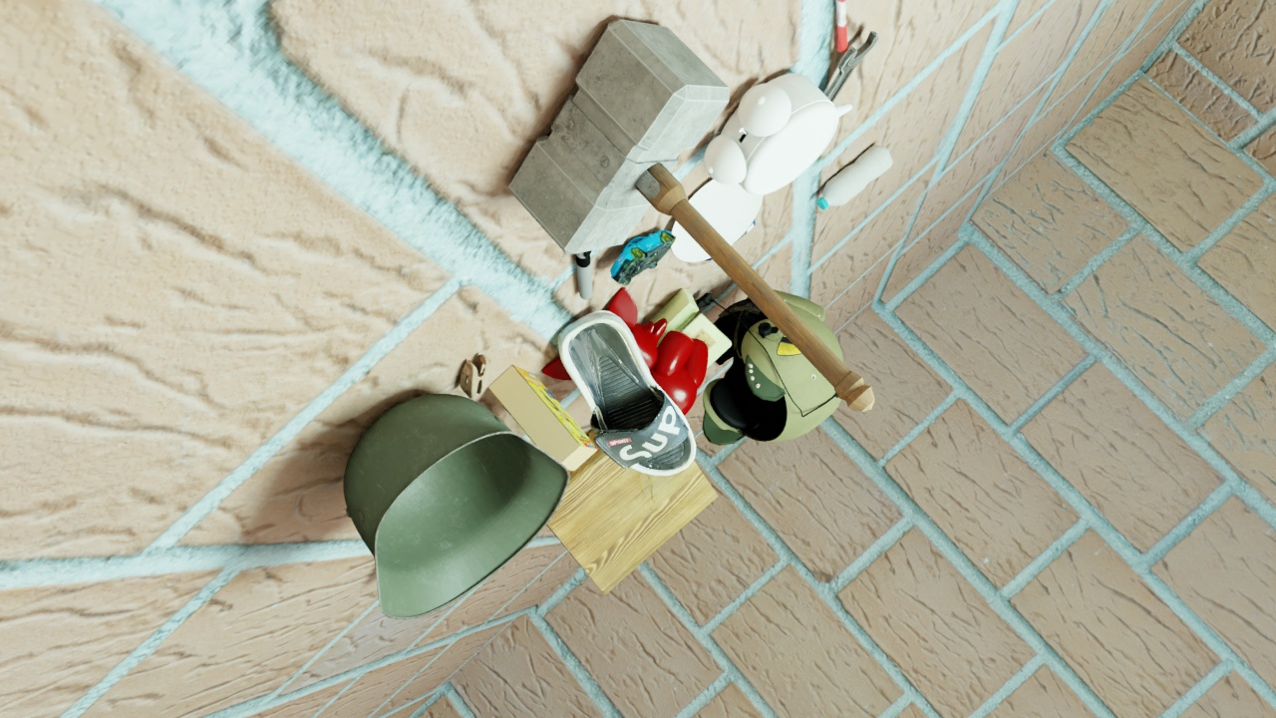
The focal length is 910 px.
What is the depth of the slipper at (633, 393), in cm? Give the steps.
Edges: (574, 320), (672, 475)
Real size parallel to the image plane ≈ 22.8 cm
Size in the image = √((672 − 574)² + (475 − 320)²) = 183 px
Depth = focal length × real size ÷ size in the image = 910 × 22.8 ÷ 183 = 113.4 cm
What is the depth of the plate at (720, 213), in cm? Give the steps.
Edges: (738, 185), (691, 262)
Real size parallel to the image plane ≈ 10.8 cm
Size in the image = √((738 − 691)² + (262 − 185)²) = 90 px
Depth = focal length × real size ÷ size in the image = 910 × 10.8 ÷ 90 = 109.2 cm
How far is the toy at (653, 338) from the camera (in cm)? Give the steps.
Edges: (544, 366), (694, 405)
Real size parallel to the image plane ≈ 20.3 cm
Size in the image = √((694 − 544)² + (405 − 366)²) = 155 px
Depth = focal length × real size ÷ size in the image = 910 × 20.3 ÷ 155 = 119.2 cm
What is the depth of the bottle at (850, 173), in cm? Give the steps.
Edges: (818, 206), (888, 149)
Real size parallel to the image plane ≈ 14.0 cm
Size in the image = √((888 − 818)² + (206 − 149)²) = 90 px
Depth = focal length × real size ÷ size in the image = 910 × 14.0 ÷ 90 = 141.6 cm
